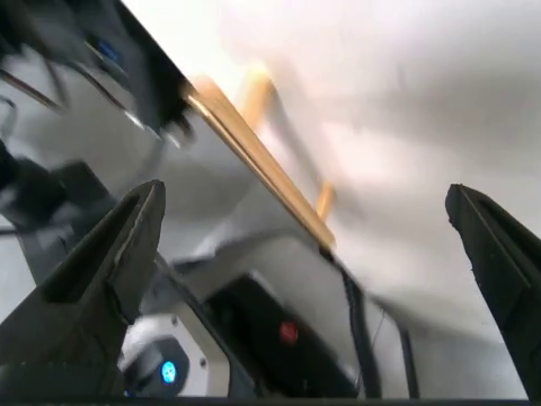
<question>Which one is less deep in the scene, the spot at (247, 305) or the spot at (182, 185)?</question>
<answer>The spot at (247, 305) is nearer.</answer>
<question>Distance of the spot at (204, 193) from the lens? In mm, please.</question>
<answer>I'd estimate 911 mm.</answer>
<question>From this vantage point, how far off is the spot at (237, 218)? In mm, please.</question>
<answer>About 997 mm.</answer>
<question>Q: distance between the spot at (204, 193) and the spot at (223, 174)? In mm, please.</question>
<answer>Approximately 66 mm.</answer>
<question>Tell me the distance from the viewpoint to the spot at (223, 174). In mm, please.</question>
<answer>It's 915 mm away.</answer>
